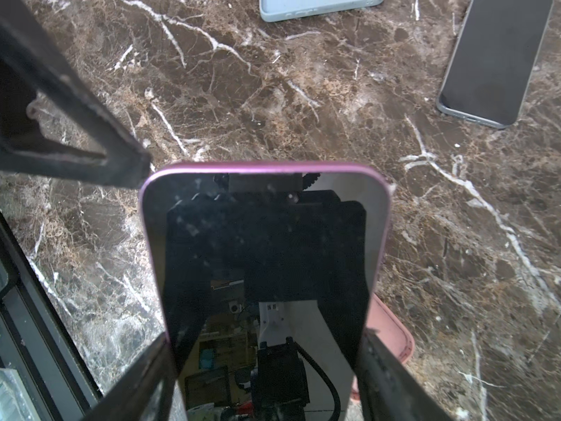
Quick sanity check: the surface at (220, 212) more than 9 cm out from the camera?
nope
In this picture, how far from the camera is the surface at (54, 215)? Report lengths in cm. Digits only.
27
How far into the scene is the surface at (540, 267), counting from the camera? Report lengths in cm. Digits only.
22
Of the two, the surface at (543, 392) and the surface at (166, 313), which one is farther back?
surface at (543, 392)
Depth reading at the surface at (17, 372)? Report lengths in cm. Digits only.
24
